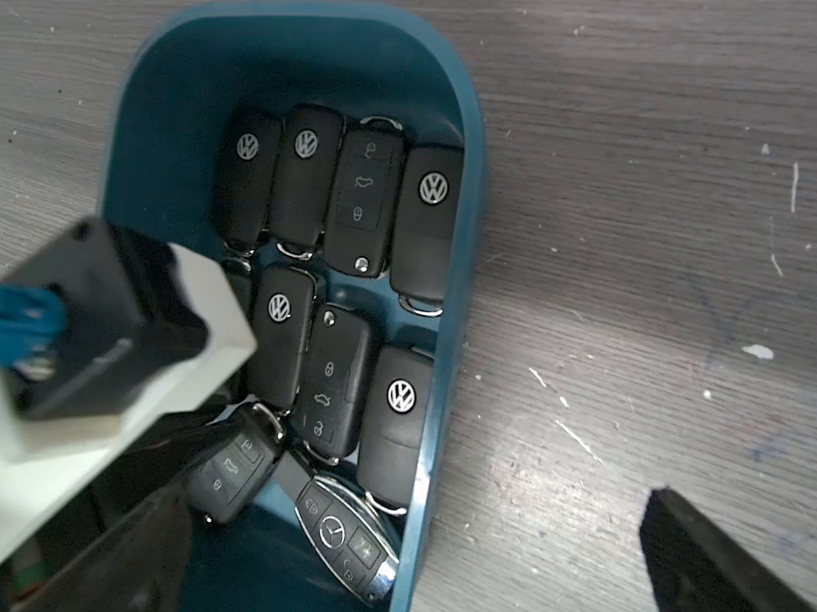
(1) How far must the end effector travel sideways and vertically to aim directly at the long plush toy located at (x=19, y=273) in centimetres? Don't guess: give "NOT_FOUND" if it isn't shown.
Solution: NOT_FOUND
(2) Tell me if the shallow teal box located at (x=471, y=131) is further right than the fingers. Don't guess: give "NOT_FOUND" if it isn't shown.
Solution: Yep.
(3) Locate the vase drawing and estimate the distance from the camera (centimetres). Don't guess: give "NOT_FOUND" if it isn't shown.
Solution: NOT_FOUND
